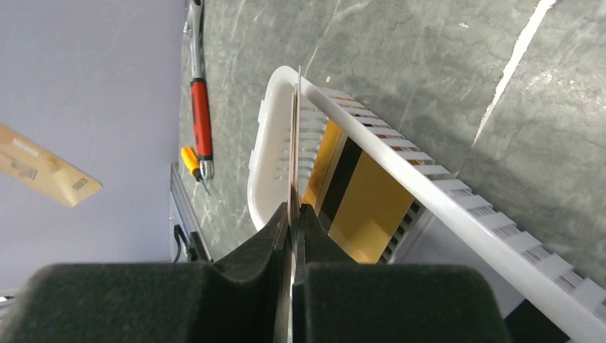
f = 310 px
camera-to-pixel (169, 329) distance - 2.9 cm.
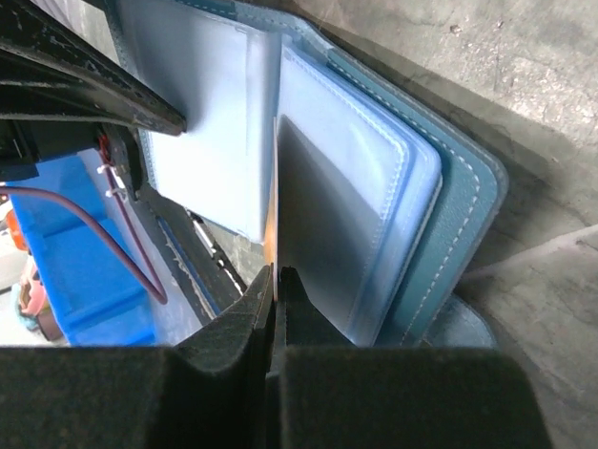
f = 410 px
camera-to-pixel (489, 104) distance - 8.5 cm.
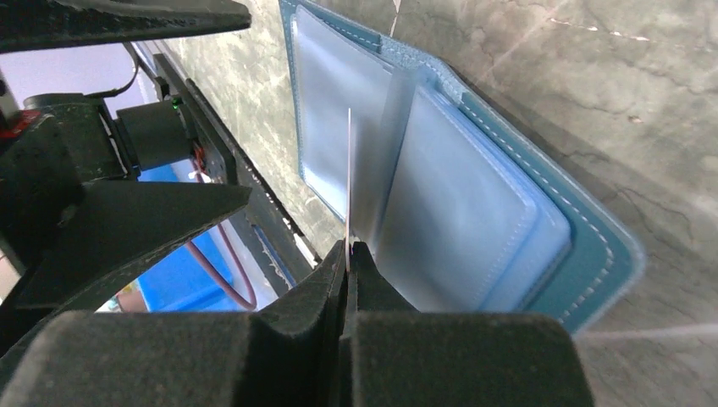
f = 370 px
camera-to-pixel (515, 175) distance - 9.4 cm.
